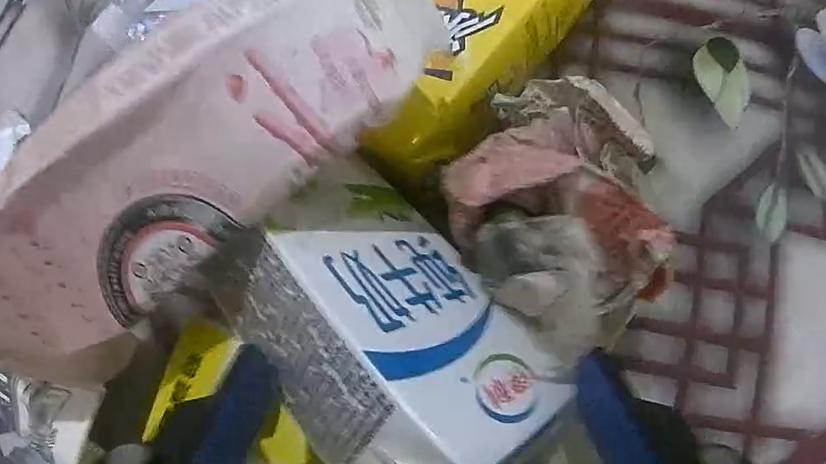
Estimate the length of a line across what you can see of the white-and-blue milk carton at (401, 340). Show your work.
Physical size ≈ 5.4 cm
Endpoints: (296, 421), (480, 281)
Size in the image = √((480 - 296)² + (421 - 281)²) = 231 px
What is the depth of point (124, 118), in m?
0.095
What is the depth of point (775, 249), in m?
0.153
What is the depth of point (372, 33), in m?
0.106
